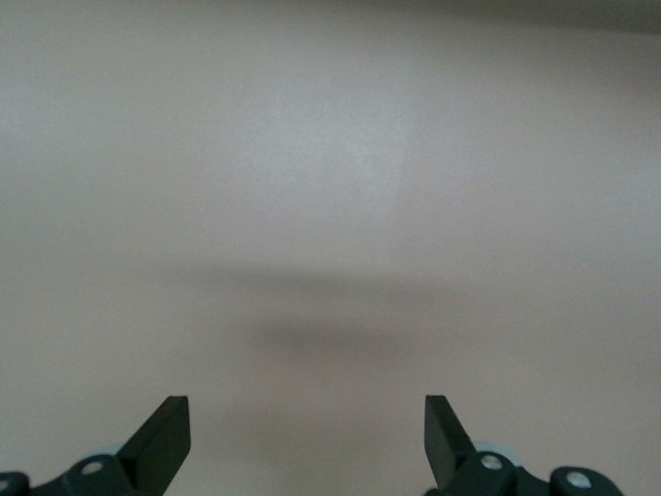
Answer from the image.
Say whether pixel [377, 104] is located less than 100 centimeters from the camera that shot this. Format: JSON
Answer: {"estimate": true}
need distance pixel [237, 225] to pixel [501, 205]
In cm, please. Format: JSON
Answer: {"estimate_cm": 37.4}
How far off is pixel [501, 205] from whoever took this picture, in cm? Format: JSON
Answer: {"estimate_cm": 56.0}
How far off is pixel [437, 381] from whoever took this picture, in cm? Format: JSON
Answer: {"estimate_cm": 59.0}
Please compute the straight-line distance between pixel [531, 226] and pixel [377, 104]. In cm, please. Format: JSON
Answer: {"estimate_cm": 27.5}
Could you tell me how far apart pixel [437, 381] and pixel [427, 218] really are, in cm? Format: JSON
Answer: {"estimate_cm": 24.1}
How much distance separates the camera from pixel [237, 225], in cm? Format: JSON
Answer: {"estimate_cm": 56.8}
